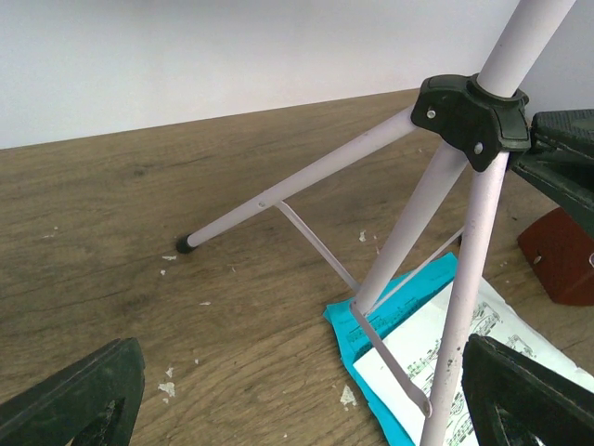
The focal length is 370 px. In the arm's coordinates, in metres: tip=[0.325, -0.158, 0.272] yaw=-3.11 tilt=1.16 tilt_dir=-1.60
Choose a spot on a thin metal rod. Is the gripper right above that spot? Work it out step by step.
Thin metal rod: at (399, 125)
Where the gripper would land: below the picture
Gap right in the picture ≈ 0.057 m
Gap up in the picture ≈ 0.137 m
Picture right, in the arm's axes = (cos(yaw), sin(yaw)) = (cos(-3.11), sin(-3.11)) = (-1.000, -0.032)
Picture up, in the arm's axes = (-sin(yaw), cos(yaw)) = (0.032, -1.000)
Move = gap right × picture right + gap up × picture up = 0.057 × (-1.000, -0.032) + 0.137 × (0.032, -1.000) = (-0.053, -0.139) m
Target = tip + move = (0.325, -0.158) + (-0.053, -0.139) = (0.272, -0.297) m
Distance to move = √((-0.053)² + (-0.139)²) = 0.149 m
Lined up (within 0.02 m)? 0.149 ≥ 0.02, so no
